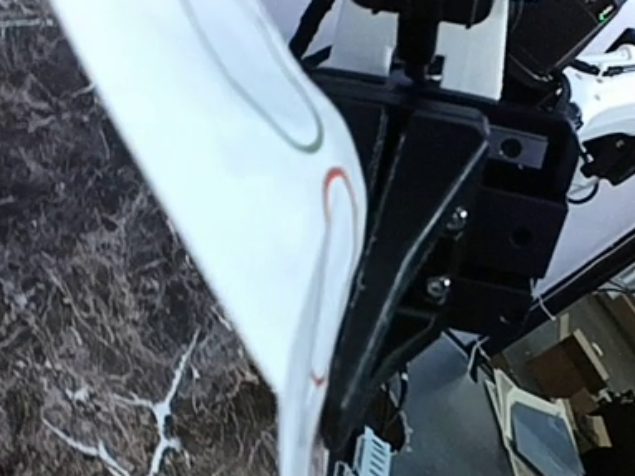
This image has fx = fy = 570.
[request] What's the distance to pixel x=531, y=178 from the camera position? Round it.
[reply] 16 centimetres.
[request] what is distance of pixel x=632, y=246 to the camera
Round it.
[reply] 76 centimetres.
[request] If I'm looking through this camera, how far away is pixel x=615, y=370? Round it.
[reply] 392 centimetres.
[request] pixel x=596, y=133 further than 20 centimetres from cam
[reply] Yes.
